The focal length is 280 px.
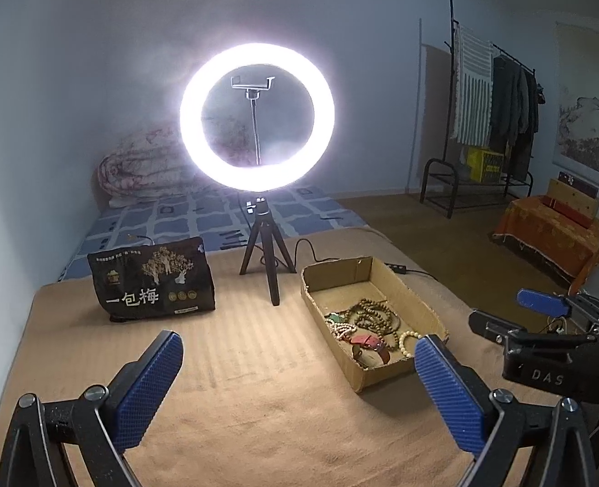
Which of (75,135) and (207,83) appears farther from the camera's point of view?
(75,135)

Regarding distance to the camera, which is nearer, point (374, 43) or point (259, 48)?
point (259, 48)

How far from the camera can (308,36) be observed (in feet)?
4.686

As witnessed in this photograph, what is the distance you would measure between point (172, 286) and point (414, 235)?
143.0 cm

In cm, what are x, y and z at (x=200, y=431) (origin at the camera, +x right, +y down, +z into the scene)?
(-13.1, 24.6, 29.2)

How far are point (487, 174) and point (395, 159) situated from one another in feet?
2.646

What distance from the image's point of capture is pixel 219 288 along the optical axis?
0.577 metres

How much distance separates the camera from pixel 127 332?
43.9cm

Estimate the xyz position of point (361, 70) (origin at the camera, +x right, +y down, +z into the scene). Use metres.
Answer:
(0.432, -1.203, 1.650)

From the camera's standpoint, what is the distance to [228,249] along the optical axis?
2.476ft

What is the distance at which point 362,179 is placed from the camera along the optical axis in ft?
6.794

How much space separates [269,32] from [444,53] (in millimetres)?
1512

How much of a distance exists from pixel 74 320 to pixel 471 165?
2.482 meters

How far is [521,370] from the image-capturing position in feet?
0.364

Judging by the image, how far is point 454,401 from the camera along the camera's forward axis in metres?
0.075

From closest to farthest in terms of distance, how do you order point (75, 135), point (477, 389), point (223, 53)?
point (477, 389), point (223, 53), point (75, 135)

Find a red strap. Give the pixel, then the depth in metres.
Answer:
(370,343), 0.365 metres

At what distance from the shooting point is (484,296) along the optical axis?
3.431ft
